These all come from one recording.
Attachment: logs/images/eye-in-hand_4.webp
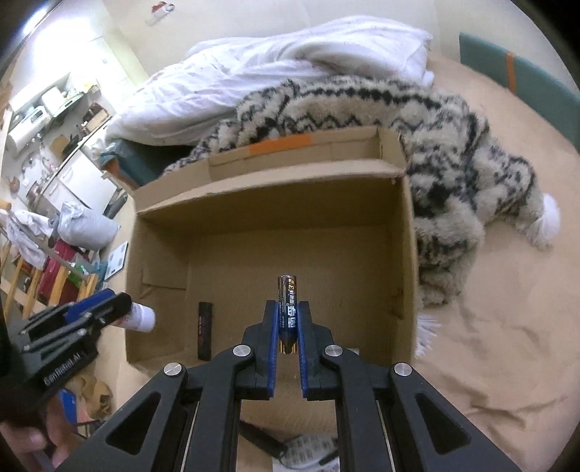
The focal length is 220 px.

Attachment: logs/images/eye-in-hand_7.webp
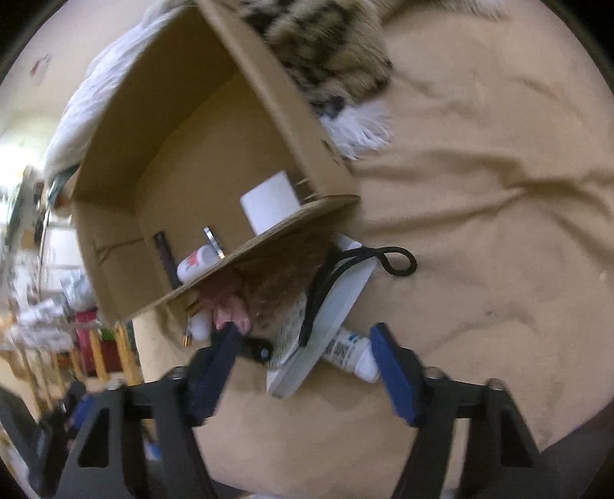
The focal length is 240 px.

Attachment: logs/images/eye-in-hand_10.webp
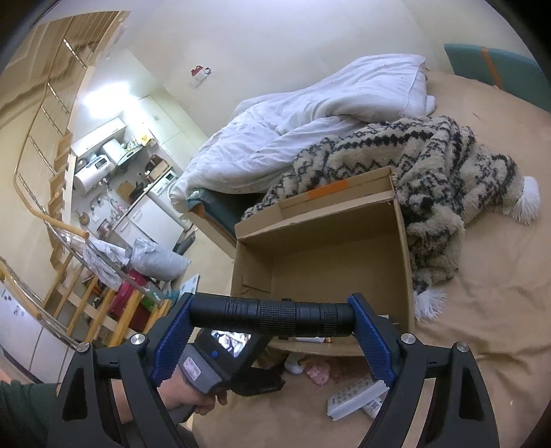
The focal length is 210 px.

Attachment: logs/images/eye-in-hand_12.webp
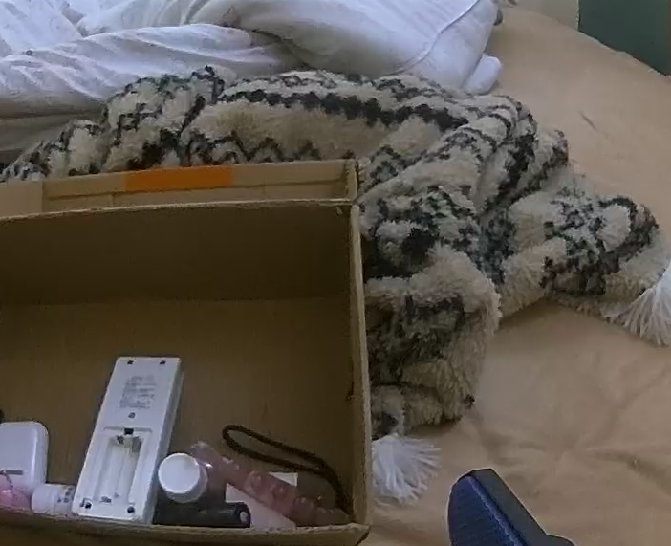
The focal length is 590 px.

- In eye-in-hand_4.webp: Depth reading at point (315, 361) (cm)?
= 7.2
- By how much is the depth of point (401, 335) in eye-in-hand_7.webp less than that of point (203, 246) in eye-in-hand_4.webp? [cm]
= 13.2
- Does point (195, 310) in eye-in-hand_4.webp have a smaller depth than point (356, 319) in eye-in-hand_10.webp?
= No
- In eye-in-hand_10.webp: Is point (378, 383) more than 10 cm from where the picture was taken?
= Yes
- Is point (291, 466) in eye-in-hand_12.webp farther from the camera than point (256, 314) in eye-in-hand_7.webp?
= Yes
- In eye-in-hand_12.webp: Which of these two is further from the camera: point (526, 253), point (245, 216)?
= point (526, 253)
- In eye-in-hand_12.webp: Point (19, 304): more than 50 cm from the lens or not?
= No
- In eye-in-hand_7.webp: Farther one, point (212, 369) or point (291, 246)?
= point (291, 246)
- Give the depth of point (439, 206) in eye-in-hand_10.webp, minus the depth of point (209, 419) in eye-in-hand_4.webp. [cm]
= 13.1
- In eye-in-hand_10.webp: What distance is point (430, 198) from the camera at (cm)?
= 17.5
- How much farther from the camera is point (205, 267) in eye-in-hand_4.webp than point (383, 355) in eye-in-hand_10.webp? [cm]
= 20.9
